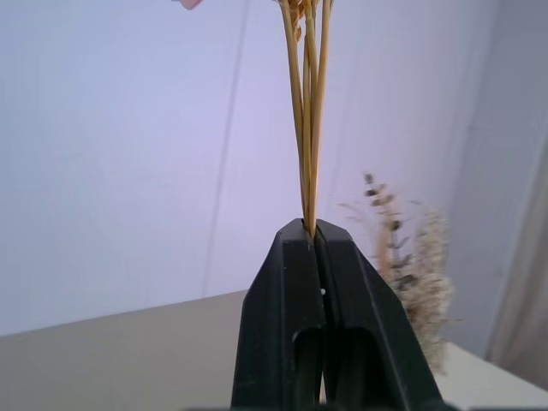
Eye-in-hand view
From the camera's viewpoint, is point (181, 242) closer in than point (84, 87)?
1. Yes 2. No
2

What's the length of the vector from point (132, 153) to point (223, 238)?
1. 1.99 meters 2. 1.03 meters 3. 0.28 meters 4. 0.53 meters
3

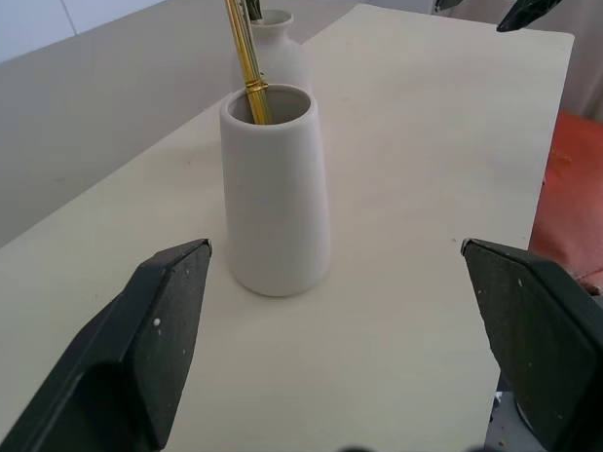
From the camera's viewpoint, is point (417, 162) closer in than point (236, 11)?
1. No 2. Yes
1

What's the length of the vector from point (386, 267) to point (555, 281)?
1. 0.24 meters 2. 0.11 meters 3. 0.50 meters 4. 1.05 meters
1

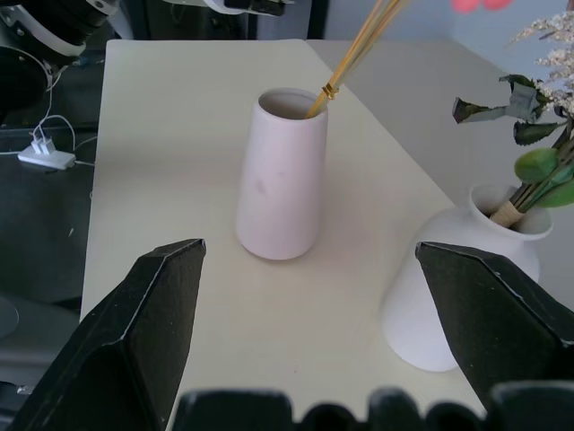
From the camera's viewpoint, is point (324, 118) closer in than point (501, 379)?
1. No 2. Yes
1

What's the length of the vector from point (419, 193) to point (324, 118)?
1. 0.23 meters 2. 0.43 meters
1

